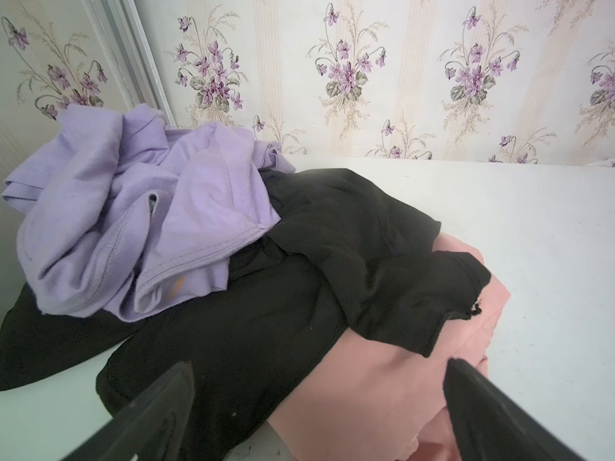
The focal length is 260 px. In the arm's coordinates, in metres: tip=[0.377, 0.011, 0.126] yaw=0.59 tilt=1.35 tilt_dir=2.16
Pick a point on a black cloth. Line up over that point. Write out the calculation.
Black cloth: at (344, 266)
Spot straight below the gripper: (322, 442)
Offset right in the image ≈ 0.018 m
Offset up in the image ≈ 0.086 m
Image right, in the arm's axes = (cos(yaw), sin(yaw)) = (cos(0.59), sin(0.59)) = (0.831, 0.556)
Image up, in the arm's axes = (-sin(yaw), cos(yaw)) = (-0.556, 0.831)
Move = offset right * image right + offset up * image up = 0.018 * (0.831, 0.556) + 0.086 * (-0.556, 0.831) = (-0.033, 0.081) m
Target = tip + move = (0.377, 0.011) + (-0.033, 0.081) = (0.344, 0.092) m
Length of the move = sqrt((-0.033)^2 + 0.081^2) = 0.087 m
Lined up before the move (within 0.02 m)? 0.087 >= 0.02, so no
